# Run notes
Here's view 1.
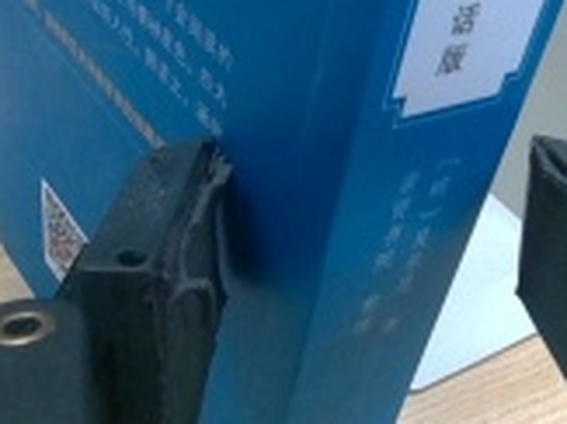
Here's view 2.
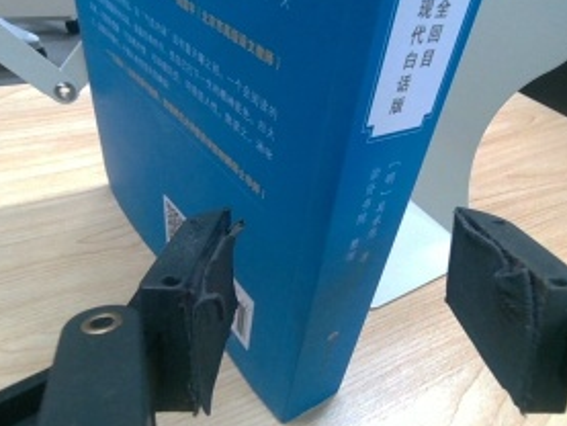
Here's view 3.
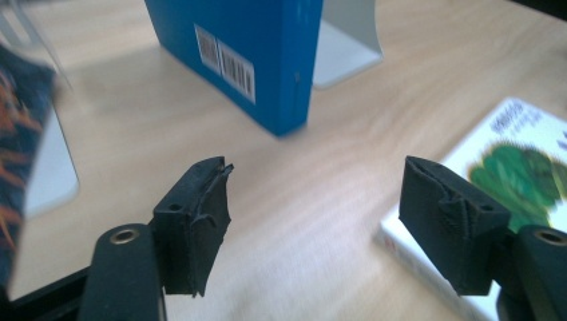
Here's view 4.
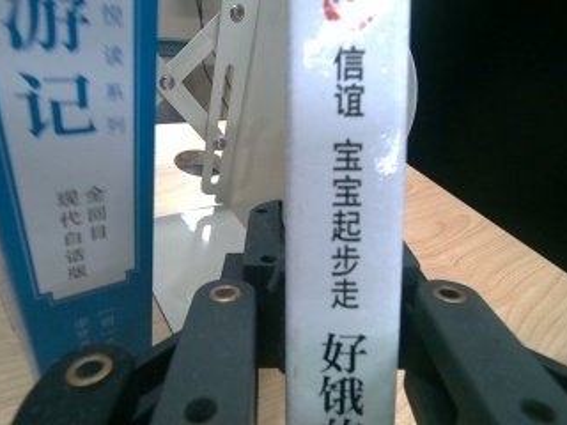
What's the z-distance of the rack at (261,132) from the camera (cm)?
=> 25.7
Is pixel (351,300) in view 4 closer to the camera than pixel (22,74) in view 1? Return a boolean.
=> True
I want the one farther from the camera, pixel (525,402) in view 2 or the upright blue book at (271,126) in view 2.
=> upright blue book at (271,126) in view 2
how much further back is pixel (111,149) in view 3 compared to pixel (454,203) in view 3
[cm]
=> 12.0
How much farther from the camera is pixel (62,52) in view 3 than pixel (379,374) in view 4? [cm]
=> 19.0
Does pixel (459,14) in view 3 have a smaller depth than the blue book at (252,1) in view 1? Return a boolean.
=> False
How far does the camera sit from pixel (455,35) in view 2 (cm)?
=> 8.5
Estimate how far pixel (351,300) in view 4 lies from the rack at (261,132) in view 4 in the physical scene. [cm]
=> 20.5
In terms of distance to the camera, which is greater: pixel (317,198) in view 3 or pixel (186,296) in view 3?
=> pixel (317,198) in view 3
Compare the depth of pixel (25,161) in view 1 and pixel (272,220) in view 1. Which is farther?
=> pixel (25,161) in view 1
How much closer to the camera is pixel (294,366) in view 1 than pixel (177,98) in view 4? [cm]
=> 16.2
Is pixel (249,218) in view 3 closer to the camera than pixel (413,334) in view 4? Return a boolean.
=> False
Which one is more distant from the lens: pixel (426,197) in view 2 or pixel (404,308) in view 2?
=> pixel (426,197) in view 2
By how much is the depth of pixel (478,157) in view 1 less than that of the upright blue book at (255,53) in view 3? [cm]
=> 9.2
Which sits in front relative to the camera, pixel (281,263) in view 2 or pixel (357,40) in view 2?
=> pixel (357,40) in view 2
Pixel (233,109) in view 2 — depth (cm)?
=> 11.1
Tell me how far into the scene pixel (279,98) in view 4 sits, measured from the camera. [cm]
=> 23.6
